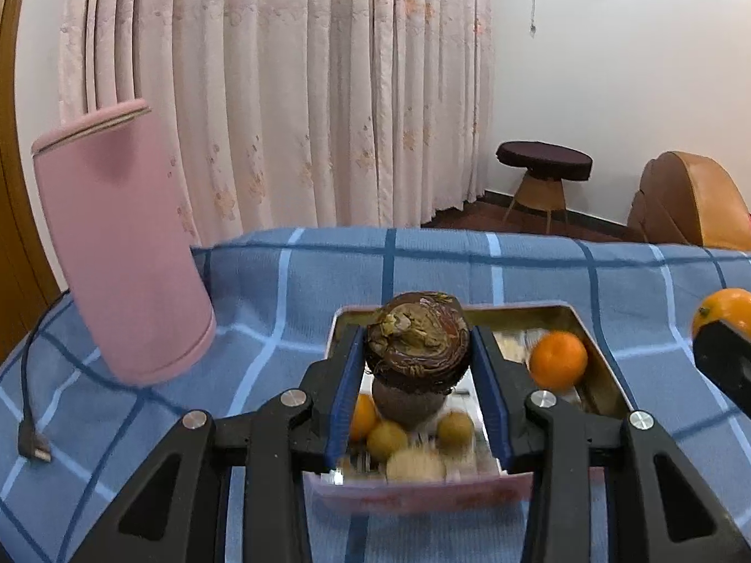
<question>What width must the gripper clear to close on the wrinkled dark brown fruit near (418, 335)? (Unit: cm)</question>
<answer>3.4 centimetres</answer>
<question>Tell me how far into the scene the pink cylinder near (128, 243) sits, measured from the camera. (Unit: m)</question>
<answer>I'd estimate 0.184 metres.</answer>
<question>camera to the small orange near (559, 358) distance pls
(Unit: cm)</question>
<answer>The depth is 22.9 centimetres.</answer>
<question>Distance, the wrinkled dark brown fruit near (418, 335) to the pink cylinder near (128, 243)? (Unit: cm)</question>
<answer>Just about 22.8 centimetres.</answer>
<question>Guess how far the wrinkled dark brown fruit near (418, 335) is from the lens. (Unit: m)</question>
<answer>Around 0.107 metres.</answer>
